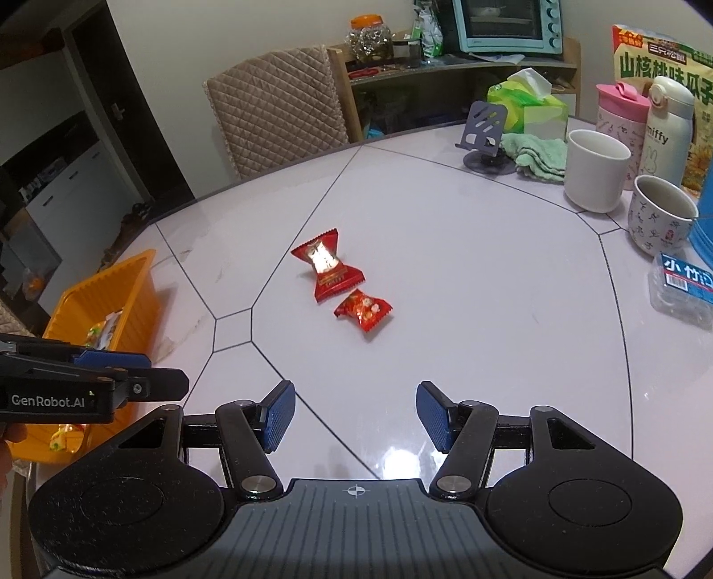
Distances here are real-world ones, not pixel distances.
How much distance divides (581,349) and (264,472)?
0.265 metres

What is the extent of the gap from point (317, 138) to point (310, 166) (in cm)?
60.9

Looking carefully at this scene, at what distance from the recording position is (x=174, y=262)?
44.8 cm

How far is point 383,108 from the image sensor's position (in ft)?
3.856

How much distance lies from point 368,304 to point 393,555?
247 mm

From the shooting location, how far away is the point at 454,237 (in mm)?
346

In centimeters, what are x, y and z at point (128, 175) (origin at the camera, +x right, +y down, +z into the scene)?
(-212.3, -123.6, 237.5)

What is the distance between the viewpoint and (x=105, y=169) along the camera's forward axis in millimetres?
2107

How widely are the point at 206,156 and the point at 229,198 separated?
3.072 ft

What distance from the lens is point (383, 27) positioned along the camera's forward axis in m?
0.847

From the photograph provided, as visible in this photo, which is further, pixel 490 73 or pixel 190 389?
pixel 490 73

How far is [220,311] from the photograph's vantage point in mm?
351

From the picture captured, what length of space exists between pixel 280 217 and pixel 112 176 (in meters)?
2.904

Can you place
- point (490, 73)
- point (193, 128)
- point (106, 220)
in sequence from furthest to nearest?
point (106, 220) > point (193, 128) > point (490, 73)

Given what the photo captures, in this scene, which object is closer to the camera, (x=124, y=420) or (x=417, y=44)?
(x=124, y=420)

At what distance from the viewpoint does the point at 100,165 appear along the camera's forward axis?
2023 mm

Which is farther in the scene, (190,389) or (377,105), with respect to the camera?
(377,105)

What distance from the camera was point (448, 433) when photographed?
0.311ft

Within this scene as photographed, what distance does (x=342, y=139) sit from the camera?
3.478 ft

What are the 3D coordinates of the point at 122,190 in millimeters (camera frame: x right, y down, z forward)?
(-2141, -1076, 2357)

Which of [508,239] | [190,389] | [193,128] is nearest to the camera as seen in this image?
[190,389]

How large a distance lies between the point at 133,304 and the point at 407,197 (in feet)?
1.163

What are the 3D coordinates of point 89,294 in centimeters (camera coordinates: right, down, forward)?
(-38.7, -2.1, 36.8)
